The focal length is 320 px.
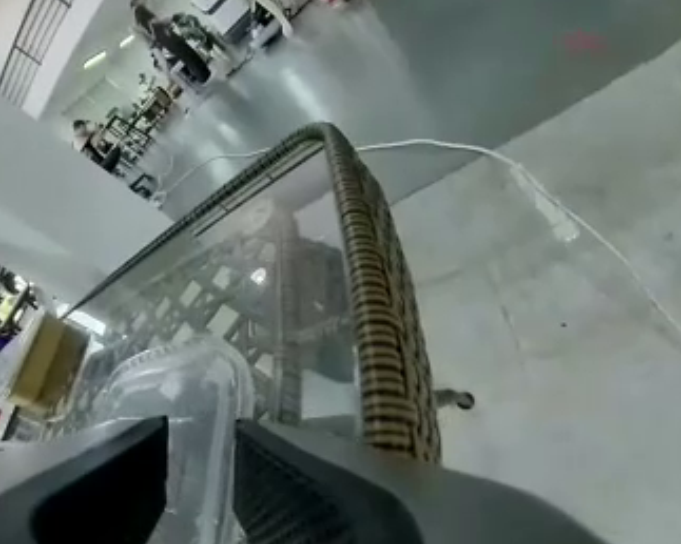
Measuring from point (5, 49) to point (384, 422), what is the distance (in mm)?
7180

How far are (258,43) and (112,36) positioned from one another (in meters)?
4.247

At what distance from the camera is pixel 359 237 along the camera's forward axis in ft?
0.484

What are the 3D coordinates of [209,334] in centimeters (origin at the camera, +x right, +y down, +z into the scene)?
(-8.3, 4.2, 19.7)

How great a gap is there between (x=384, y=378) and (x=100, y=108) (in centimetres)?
646.1

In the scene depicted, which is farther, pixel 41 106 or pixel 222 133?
pixel 41 106

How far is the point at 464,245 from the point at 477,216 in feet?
0.189

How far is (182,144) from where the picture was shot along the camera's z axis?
2180mm

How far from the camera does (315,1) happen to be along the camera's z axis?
2181 millimetres

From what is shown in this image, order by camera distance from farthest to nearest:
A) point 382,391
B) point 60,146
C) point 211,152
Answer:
point 211,152, point 60,146, point 382,391

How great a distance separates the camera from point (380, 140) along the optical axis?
804 millimetres

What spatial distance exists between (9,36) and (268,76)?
564.8 centimetres

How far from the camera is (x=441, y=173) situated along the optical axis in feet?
2.109

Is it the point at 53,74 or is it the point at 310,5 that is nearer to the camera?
the point at 310,5

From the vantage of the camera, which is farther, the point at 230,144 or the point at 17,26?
the point at 17,26

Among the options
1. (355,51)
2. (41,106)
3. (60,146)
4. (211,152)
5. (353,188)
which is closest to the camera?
(353,188)

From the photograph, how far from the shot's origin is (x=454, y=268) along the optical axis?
54.9cm

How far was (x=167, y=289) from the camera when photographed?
0.270 metres

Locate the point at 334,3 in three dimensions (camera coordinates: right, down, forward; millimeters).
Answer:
(108, -1679, 1746)

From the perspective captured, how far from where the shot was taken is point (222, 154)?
57.89 inches

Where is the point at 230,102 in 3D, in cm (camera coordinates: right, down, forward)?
(-67.0, -117.6, 194.3)

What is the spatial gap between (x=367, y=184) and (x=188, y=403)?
167 millimetres

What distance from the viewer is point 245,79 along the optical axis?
6.762ft
